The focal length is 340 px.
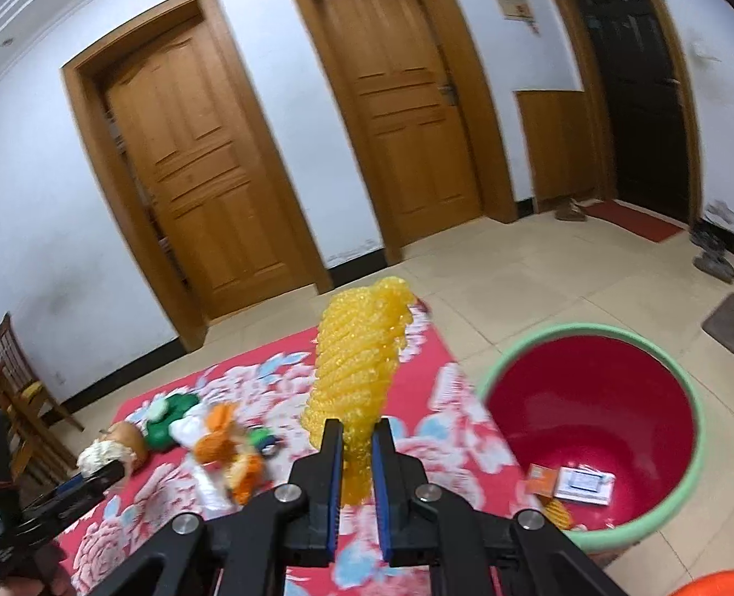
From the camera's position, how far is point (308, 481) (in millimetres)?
78

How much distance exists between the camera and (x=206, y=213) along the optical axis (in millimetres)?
1865

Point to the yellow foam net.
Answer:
(355, 368)

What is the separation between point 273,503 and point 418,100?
2315 millimetres

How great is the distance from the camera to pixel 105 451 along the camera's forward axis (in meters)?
0.22

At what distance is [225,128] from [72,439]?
2170 mm

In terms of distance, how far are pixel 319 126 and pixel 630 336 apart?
171.1 centimetres

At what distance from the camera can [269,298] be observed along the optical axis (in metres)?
2.15

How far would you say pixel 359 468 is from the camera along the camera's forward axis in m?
0.11

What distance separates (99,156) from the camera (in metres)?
1.27

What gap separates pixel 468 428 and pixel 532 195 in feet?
7.57

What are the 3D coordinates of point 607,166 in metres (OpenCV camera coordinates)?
(1.877, -1.110, 2.007)

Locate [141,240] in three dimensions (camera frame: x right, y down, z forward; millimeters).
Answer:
(-1247, -366, 1556)

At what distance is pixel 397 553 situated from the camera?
5.7 cm

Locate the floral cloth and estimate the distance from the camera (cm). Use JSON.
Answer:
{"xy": [407, 592], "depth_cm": 15.1}

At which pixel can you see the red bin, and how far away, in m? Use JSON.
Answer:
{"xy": [594, 428], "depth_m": 0.363}

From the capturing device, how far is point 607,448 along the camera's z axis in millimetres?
355

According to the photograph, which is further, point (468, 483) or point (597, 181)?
point (597, 181)

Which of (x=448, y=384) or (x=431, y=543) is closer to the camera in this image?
(x=431, y=543)

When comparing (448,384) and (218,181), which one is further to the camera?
(218,181)
